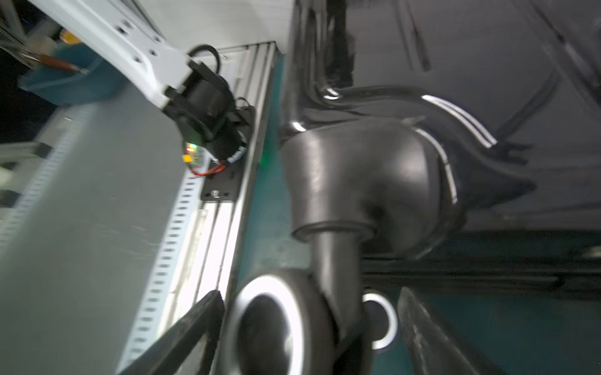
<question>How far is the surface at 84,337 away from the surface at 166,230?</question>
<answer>About 17.1cm.</answer>
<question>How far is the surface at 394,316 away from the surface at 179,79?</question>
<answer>About 37.6cm.</answer>
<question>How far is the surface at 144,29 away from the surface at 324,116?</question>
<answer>About 25.2cm.</answer>
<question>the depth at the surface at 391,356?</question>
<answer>About 24.6cm.</answer>
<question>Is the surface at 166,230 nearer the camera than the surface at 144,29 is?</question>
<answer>Nope.</answer>
